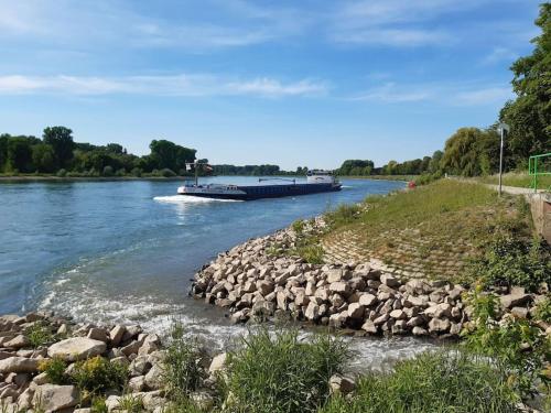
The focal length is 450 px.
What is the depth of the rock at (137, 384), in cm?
695.7
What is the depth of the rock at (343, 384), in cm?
582.8
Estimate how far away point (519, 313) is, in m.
10.195
